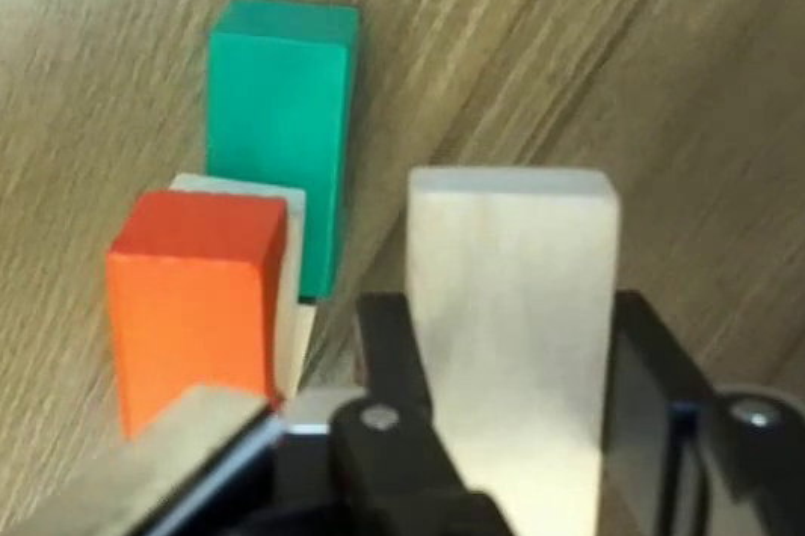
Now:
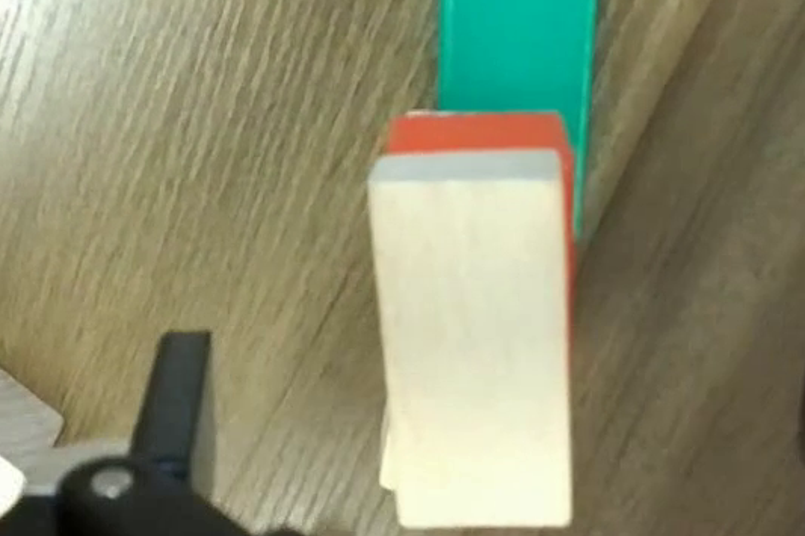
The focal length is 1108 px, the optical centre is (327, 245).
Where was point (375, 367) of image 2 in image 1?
hidden
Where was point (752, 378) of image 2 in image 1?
hidden
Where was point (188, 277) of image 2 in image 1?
[7, 277]
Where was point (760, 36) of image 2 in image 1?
[519, 119]
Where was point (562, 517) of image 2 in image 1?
out of view
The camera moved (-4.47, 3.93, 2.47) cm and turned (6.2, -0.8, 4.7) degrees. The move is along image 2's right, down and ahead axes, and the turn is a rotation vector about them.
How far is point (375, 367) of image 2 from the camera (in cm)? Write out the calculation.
In image 1: hidden, so can't triangulate
Depth by eye ≈ 27.1 cm
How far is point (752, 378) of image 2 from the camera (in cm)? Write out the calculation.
In image 1: hidden, so can't triangulate
Depth by eye ≈ 26.4 cm
